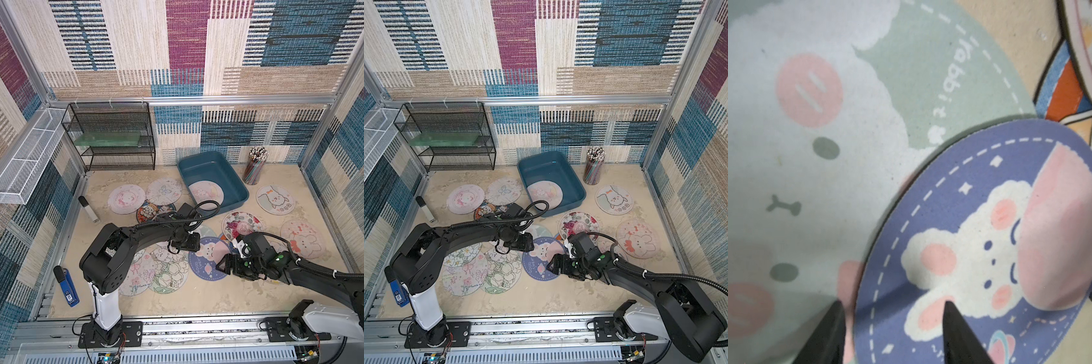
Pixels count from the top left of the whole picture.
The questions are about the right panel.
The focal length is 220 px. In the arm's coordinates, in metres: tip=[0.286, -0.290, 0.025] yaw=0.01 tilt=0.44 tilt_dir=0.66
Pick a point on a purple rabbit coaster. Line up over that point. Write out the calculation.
Purple rabbit coaster: at (969, 236)
Spot straight below the gripper: (895, 299)
Error right in the image ≈ 0.039 m
Error up in the image ≈ 0.025 m
Image right, in the arm's axes = (cos(yaw), sin(yaw)) = (cos(0.01), sin(0.01)) = (1.000, 0.010)
Image up, in the arm's axes = (-sin(yaw), cos(yaw)) = (-0.010, 1.000)
Move = error right · image right + error up · image up = 0.039 · (1.000, 0.010) + 0.025 · (-0.010, 1.000) = (0.039, 0.025) m
Goal = tip + move = (0.286, -0.290) + (0.039, 0.025) = (0.325, -0.265) m
Distance to move = √(0.039² + 0.025²) = 0.046 m
Lined up to begin with (within 0.02 m)? 0.046 ≥ 0.02, so no
